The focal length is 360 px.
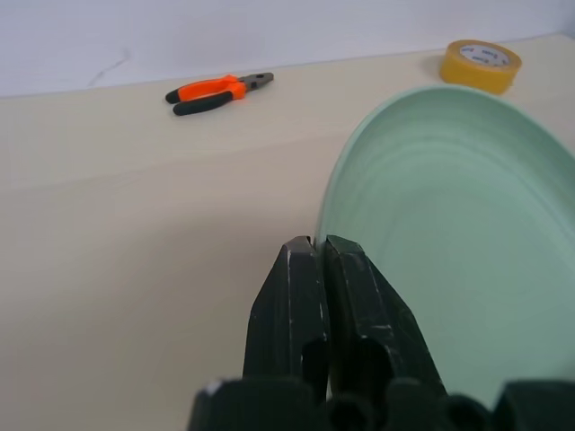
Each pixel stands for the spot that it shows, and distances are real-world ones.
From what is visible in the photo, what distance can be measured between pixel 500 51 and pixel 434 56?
9.1 centimetres

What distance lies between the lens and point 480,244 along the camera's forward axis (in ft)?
0.520

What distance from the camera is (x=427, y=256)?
0.470 ft

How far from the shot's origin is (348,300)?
0.228ft

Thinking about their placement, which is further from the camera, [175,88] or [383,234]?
[175,88]

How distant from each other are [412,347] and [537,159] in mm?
166

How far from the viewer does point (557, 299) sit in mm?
167

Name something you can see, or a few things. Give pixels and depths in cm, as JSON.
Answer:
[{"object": "pliers", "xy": [216, 92], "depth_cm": 43.8}]

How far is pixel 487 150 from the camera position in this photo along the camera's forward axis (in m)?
0.175

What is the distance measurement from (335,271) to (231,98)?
0.396 meters

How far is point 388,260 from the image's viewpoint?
135mm

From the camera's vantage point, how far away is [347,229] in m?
0.127

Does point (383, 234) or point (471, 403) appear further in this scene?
point (383, 234)

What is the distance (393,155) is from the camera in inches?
5.78

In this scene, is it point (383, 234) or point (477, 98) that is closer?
point (383, 234)

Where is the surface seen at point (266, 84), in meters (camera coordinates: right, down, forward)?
(-0.026, -0.176, 0.467)

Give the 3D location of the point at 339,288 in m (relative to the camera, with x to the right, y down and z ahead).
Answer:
(0.011, 0.014, 0.074)

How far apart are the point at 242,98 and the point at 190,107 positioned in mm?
66
